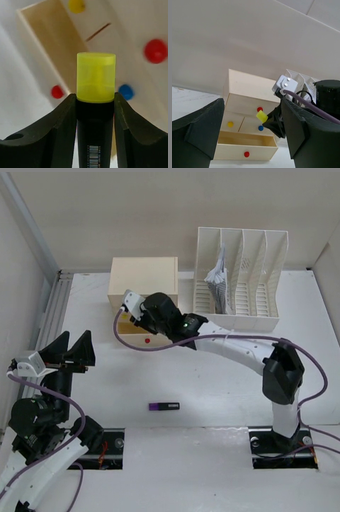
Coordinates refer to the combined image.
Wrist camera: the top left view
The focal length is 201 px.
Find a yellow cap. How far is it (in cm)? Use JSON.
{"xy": [96, 78], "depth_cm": 12.6}
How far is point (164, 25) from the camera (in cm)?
13.8
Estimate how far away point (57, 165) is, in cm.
7.3
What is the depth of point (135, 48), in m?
0.18
